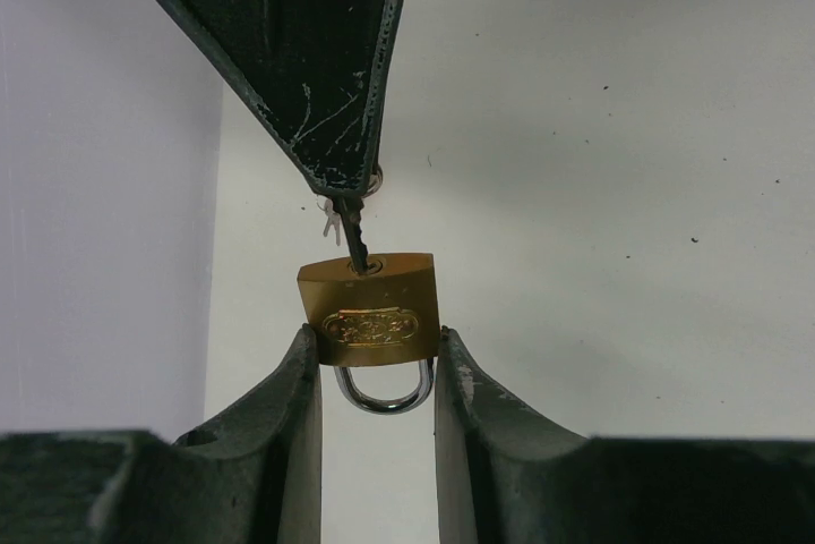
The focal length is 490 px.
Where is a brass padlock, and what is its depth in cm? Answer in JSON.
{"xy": [374, 311], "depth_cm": 13.1}
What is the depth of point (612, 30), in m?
0.307
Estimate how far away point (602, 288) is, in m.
0.323
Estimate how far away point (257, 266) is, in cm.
63.7
